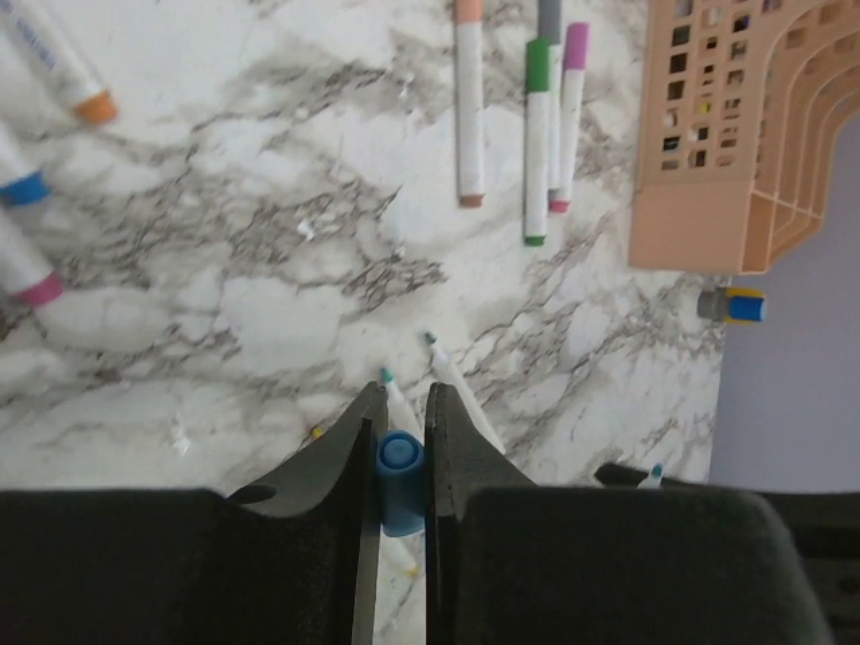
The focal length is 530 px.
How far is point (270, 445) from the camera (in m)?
0.225
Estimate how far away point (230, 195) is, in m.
0.199
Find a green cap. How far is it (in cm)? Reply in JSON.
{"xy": [539, 47], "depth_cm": 31.3}
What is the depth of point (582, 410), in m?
0.429
